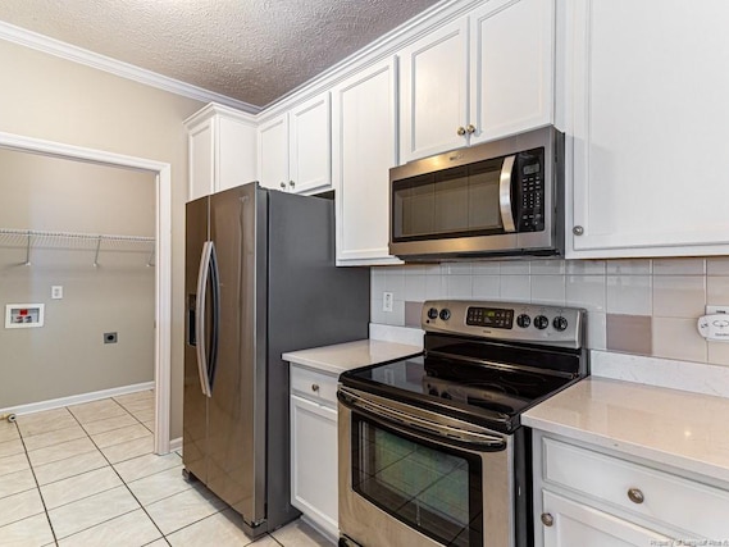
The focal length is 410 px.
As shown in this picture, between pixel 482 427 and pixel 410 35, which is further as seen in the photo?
pixel 410 35

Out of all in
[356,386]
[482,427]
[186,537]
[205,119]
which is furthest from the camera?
[205,119]

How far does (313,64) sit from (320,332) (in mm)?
1671

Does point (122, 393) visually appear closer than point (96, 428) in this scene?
No

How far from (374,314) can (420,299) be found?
0.36 metres

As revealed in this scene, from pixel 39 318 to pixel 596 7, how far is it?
14.9 feet

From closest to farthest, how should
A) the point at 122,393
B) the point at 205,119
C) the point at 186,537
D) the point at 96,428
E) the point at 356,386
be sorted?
the point at 356,386
the point at 186,537
the point at 205,119
the point at 96,428
the point at 122,393

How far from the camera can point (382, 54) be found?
1.93 metres

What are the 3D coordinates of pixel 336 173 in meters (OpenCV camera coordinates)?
(-0.15, -0.54, 2.18)

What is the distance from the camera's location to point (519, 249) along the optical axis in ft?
4.42

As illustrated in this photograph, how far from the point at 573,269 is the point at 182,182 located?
2557mm

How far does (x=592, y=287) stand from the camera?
1.55m

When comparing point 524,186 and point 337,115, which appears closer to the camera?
point 524,186

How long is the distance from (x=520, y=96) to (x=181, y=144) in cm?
237

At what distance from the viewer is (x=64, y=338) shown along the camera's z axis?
150 inches

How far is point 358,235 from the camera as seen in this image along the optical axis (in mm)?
2070

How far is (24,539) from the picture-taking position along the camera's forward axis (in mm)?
1907

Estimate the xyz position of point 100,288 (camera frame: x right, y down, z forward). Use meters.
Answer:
(-2.55, 0.15, 4.01)

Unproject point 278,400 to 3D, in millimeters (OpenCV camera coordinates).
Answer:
(-407, 604, 1947)

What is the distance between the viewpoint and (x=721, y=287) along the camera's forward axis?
128 cm

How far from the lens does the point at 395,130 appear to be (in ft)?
6.14

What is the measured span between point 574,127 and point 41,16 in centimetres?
262

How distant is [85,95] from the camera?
99.1 inches
